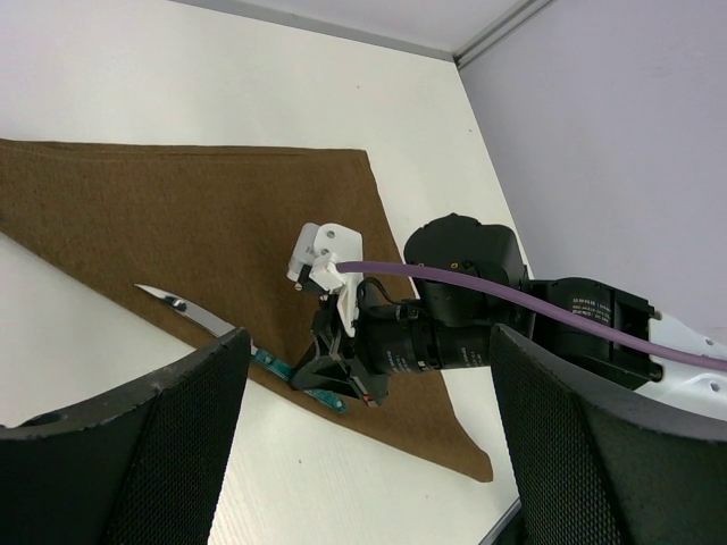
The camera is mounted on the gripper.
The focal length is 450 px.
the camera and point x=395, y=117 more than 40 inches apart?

no

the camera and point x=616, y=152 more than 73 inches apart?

no

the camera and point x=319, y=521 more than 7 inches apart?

yes

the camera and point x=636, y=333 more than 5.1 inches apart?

yes

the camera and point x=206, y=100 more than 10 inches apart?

yes

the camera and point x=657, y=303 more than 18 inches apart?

yes

